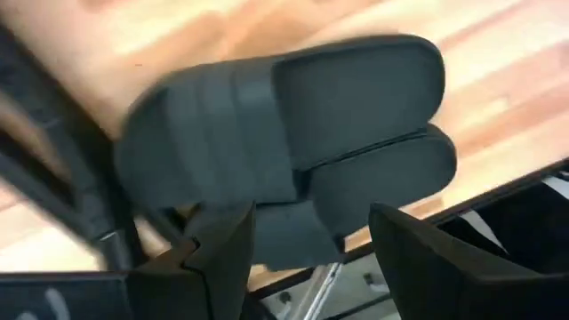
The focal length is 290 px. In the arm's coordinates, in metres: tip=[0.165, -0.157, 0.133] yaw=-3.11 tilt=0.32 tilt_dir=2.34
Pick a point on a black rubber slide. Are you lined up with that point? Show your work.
Black rubber slide: at (244, 121)
Spot straight below the gripper: (270, 111)
Error right in the image ~ -0.018 m
Error up in the image ~ -0.006 m
Image right, in the arm's axes = (cos(yaw), sin(yaw)) = (cos(-3.11), sin(-3.11)) = (-1.000, -0.032)
Image up, in the arm's axes = (-sin(yaw), cos(yaw)) = (0.032, -1.000)
Move = error right * image right + error up * image up = -0.018 * (-1.000, -0.032) + (-0.006) * (0.032, -1.000) = (0.018, 0.007) m
Goal = tip + move = (0.165, -0.157) + (0.018, 0.007) = (0.183, -0.150) m
Length of the move = sqrt(0.018**2 + 0.007**2) = 0.019 m
Lined up (within 0.02 m)? 0.019 < 0.02, so yes
